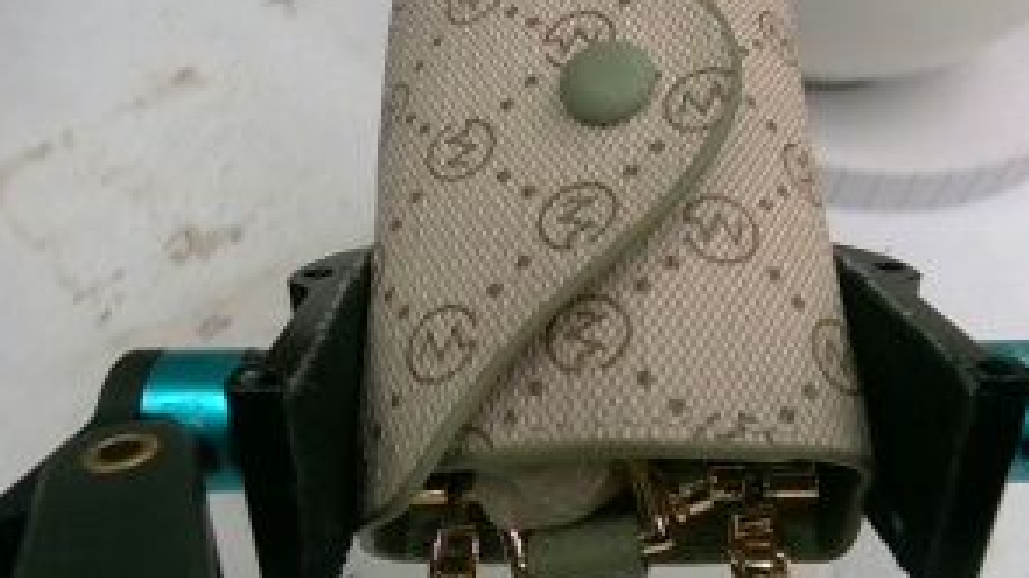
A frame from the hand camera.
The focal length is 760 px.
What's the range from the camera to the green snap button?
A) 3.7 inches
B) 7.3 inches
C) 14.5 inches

A) 3.7 inches

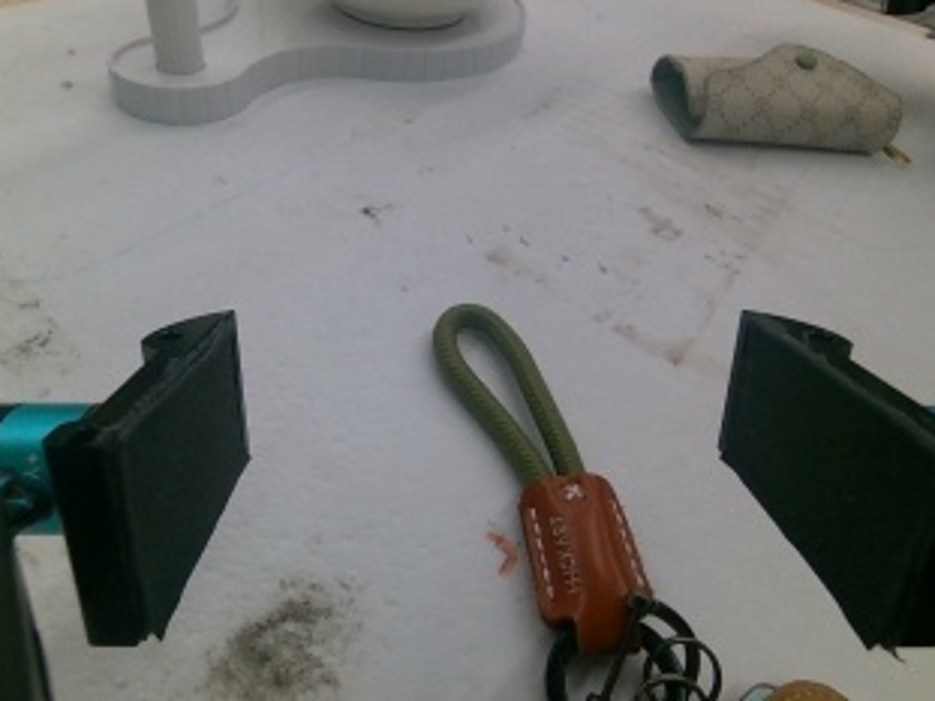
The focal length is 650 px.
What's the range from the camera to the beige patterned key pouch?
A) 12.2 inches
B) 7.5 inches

A) 12.2 inches

